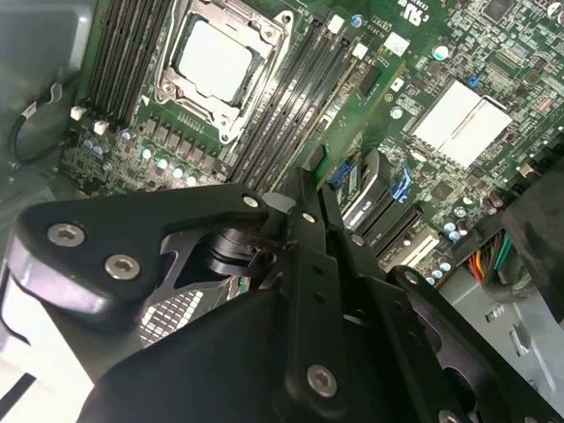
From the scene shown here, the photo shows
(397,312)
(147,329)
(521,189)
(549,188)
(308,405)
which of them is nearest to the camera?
(308,405)

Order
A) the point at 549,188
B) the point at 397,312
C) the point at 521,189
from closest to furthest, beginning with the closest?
the point at 397,312
the point at 549,188
the point at 521,189

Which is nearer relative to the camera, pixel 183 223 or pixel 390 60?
pixel 183 223

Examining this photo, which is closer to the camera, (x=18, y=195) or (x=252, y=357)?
(x=252, y=357)

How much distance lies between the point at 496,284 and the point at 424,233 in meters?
0.064

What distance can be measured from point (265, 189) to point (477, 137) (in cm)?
15.2

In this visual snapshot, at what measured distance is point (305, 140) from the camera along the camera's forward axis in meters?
0.277

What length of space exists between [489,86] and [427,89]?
3.7 centimetres

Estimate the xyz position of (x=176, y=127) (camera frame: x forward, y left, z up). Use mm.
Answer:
(294, 81, 64)

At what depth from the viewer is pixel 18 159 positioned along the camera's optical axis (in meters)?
0.270

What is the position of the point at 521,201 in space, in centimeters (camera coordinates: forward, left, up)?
(23.5, -14.9, 0.6)

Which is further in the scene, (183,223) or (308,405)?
(183,223)

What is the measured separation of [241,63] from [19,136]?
0.539 feet

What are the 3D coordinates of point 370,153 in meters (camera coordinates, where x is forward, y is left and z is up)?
(0.246, -0.057, 0.037)

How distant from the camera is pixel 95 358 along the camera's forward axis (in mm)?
68

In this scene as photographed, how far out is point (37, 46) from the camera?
0.240 meters

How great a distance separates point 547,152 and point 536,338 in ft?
0.390

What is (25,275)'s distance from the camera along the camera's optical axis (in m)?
0.069

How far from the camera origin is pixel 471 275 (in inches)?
10.46

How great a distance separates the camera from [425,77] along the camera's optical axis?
0.241 metres

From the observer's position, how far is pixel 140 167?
0.319 m

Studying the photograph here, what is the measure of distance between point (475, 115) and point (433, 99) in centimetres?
2.7

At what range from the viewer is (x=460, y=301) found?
0.280 m
